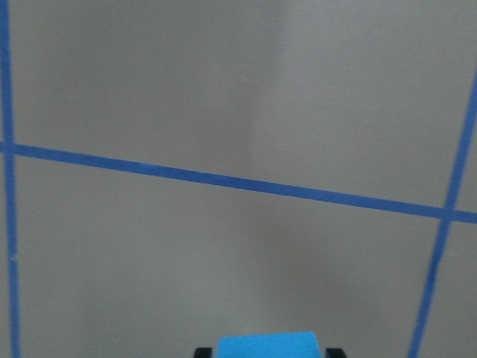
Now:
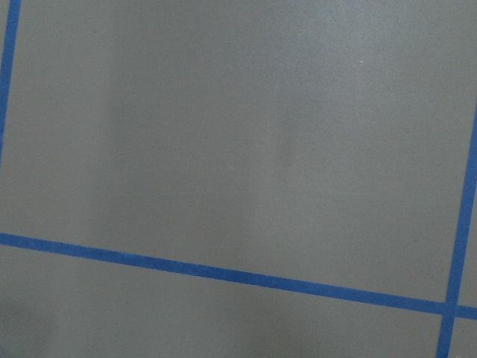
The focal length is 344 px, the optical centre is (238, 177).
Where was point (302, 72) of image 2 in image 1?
out of view
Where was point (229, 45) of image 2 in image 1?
out of view
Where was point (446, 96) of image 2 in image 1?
out of view
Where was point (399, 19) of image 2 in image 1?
out of view
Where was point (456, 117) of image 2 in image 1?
out of view
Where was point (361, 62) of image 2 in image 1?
out of view
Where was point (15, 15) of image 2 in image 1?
out of view
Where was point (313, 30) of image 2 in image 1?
out of view
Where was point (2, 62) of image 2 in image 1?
out of view
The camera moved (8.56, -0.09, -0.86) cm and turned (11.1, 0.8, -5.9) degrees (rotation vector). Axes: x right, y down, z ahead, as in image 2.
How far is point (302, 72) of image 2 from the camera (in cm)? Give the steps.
Match in image 1: out of view, so can't triangulate
Depth by eye ≈ 28.5 cm
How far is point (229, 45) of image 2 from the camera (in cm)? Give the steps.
Match in image 1: out of view, so can't triangulate
Depth by eye ≈ 28.7 cm
